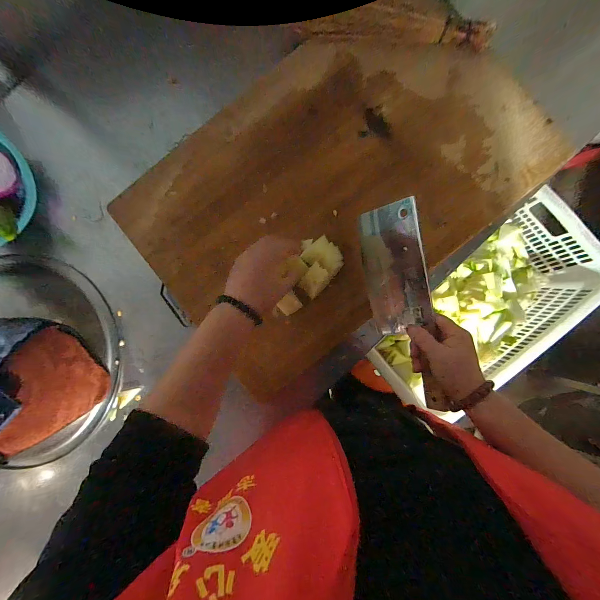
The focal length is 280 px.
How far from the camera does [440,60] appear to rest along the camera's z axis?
0.46 metres

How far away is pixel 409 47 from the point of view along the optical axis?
0.46 meters

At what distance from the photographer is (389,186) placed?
46.5cm

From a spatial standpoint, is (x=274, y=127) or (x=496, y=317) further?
(x=496, y=317)

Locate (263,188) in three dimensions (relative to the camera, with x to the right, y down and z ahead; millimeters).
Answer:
(-62, -189, 478)

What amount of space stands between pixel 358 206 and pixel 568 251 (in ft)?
1.95

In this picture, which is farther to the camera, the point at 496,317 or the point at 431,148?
the point at 496,317

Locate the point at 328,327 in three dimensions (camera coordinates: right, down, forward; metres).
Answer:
(0.048, 0.047, 0.479)

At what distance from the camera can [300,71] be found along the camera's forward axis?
47.7 centimetres

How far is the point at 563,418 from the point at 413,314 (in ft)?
4.56

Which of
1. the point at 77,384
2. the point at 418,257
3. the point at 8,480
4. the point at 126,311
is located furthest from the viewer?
the point at 8,480

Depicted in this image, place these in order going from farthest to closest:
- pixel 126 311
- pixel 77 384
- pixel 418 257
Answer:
1. pixel 126 311
2. pixel 77 384
3. pixel 418 257

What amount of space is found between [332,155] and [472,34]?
28.0cm

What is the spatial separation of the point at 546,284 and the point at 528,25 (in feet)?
2.00

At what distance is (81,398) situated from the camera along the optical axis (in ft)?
1.49

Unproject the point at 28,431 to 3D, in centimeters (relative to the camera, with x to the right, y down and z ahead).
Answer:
(-39.4, 19.0, 40.9)

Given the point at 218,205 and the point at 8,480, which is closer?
the point at 218,205

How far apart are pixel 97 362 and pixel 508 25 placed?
113.9 cm

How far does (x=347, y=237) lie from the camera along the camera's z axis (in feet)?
1.52

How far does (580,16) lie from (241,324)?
94.1 centimetres

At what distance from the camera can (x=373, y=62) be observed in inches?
18.47

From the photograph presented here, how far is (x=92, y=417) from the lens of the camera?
488mm

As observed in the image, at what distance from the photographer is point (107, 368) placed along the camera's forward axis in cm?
48.6
